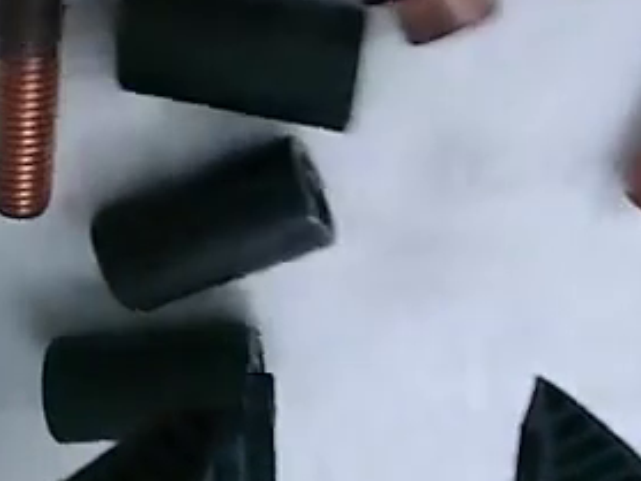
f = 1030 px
Question: How far does the camera sit from pixel x=614, y=187 (mm)? Digits only.
Answer: 161

Question: Estimate the camera's range to pixel x=435, y=413. Report lengths in mm. Digits only.
Answer: 178

Question: Need the farther of pixel x=19, y=155 and pixel x=442, y=461 from the camera.
Answer: pixel x=442, y=461

